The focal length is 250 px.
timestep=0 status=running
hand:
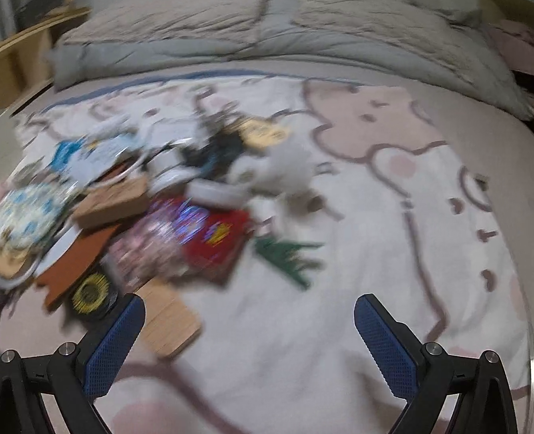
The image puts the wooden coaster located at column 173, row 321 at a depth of 145 millimeters.
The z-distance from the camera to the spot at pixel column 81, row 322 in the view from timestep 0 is 131 millimeters.
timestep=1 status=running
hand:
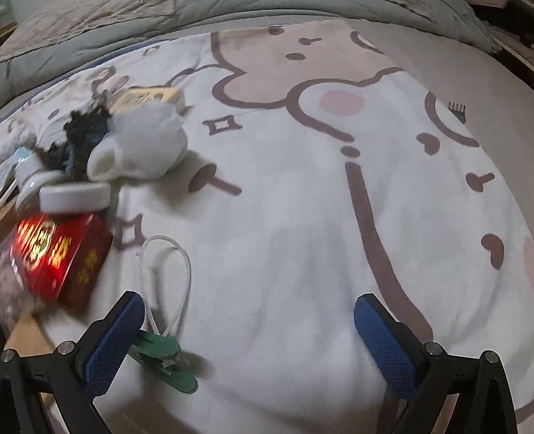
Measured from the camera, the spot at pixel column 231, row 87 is 221 millimeters away.
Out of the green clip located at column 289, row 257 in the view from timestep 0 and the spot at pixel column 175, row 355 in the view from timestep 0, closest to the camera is the spot at pixel column 175, row 355 in the view from timestep 0.
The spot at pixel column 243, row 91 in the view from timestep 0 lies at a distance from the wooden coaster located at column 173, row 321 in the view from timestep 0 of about 358 millimeters.
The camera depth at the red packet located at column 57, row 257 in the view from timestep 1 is 96 millimeters.
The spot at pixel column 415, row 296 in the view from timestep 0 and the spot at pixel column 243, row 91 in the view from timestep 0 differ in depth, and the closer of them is the spot at pixel column 415, row 296 in the view from timestep 0.
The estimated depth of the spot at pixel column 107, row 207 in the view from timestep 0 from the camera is 173 millimeters.
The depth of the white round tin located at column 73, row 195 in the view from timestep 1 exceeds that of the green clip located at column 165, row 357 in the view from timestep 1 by 24 millimeters.
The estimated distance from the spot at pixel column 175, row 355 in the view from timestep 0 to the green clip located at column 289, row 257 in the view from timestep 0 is 109 millimeters.
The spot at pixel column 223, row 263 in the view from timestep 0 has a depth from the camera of 163 millimeters.
